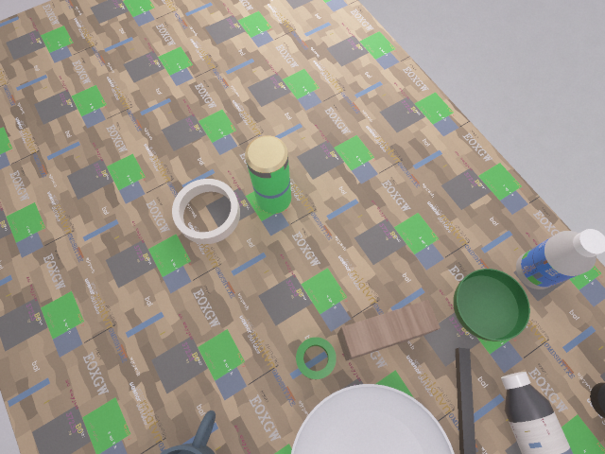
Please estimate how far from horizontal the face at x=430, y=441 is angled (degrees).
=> 28
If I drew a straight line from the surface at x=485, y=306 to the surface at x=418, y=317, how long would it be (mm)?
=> 133
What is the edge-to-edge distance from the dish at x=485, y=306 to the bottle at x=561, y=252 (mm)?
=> 20
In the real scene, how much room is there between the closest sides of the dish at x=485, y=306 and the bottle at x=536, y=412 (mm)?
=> 40
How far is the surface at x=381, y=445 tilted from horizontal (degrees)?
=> 0
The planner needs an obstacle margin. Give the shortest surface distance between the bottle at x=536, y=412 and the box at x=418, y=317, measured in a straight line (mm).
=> 99
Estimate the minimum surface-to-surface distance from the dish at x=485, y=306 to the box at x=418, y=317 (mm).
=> 47
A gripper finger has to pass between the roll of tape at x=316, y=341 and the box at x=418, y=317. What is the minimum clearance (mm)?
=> 11
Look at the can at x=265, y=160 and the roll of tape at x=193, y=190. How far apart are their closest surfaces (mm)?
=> 27
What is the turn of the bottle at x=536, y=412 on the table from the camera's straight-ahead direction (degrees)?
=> 14
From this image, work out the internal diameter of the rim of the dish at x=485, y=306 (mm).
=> 92
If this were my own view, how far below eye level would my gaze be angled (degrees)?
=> 69
